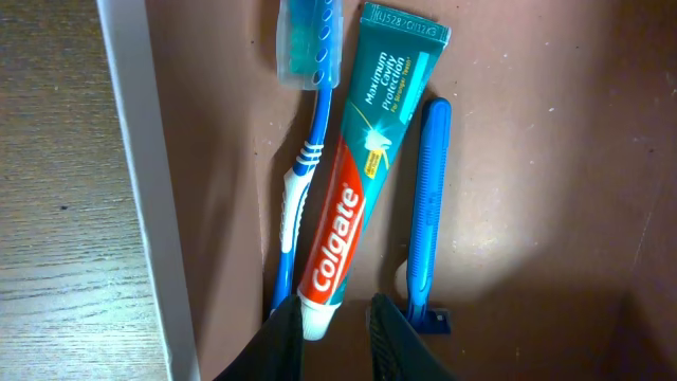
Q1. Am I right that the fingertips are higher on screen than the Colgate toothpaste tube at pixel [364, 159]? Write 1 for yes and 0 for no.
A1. 0

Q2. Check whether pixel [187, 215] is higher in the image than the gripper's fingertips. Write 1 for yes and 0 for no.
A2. 1

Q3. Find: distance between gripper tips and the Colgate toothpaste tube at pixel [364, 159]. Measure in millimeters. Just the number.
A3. 65

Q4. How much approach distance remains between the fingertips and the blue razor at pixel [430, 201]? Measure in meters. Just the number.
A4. 0.060

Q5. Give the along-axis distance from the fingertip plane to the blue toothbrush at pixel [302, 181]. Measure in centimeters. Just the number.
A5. 6.4

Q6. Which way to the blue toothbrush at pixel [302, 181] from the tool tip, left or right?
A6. left

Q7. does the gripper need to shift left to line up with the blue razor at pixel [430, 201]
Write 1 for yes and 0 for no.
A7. 0

